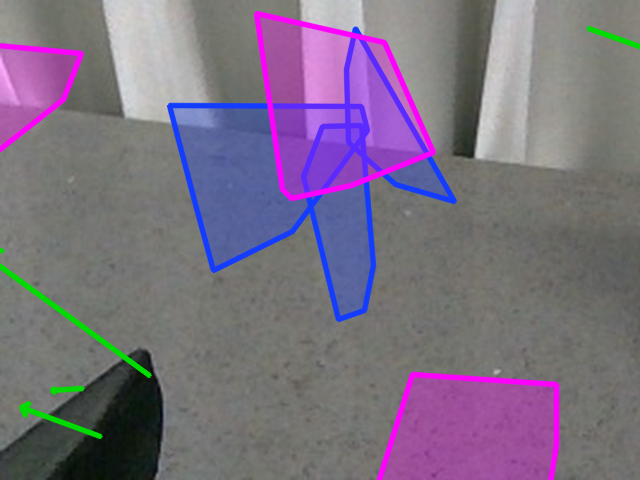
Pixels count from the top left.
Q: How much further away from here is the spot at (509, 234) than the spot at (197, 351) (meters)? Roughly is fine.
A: 0.08 metres
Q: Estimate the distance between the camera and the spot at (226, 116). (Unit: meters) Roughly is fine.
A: 0.73 metres
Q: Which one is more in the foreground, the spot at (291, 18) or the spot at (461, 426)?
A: The spot at (461, 426)
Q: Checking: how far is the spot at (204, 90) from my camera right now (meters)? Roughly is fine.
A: 0.71 metres
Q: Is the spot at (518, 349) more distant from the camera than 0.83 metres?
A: No
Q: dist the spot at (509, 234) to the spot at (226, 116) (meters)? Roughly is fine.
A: 0.24 metres
